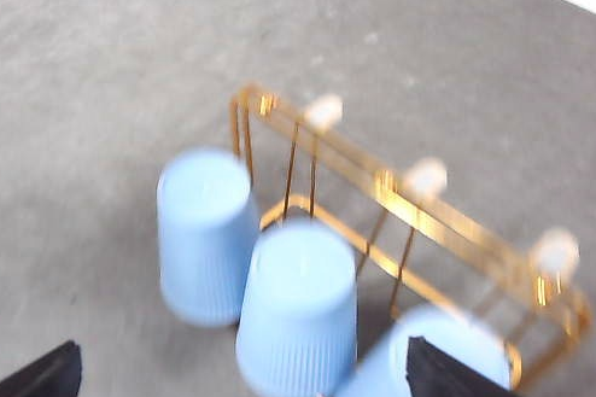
### Is the gripper to the left of the blue cup @ 296,343 in the image?
yes

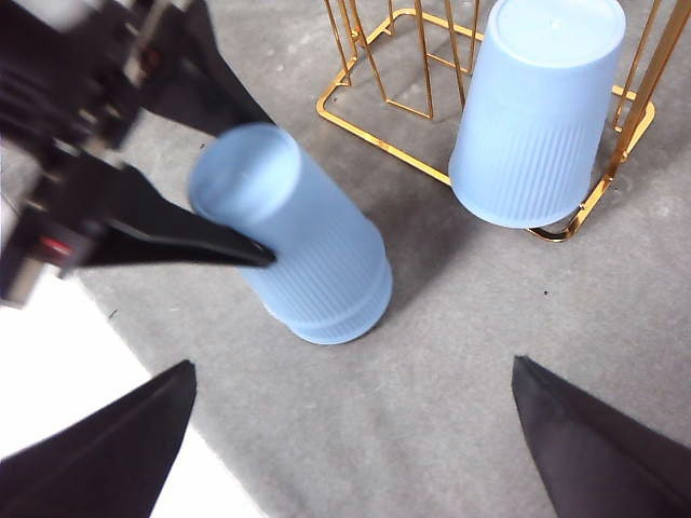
### Is the gripper to the left of the blue cup @ 255,183 in the image?
no

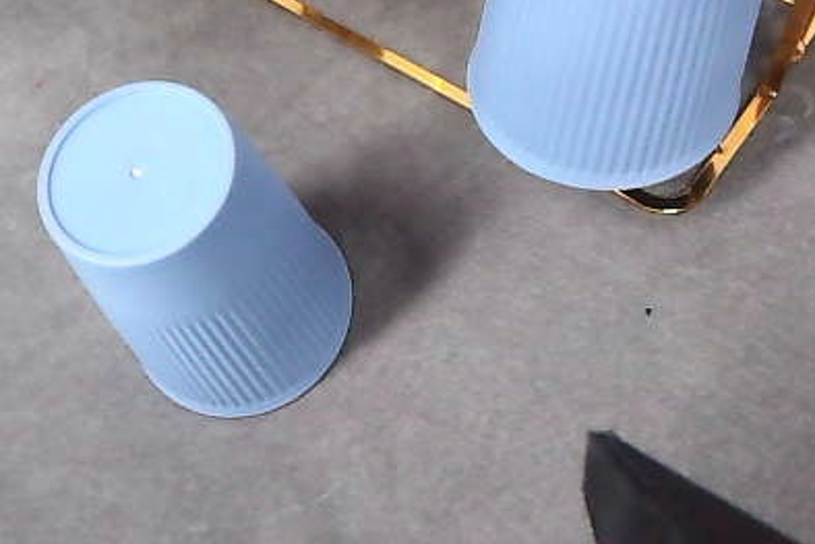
### Is the gripper to the left of the blue cup @ 607,65 in the image?
yes

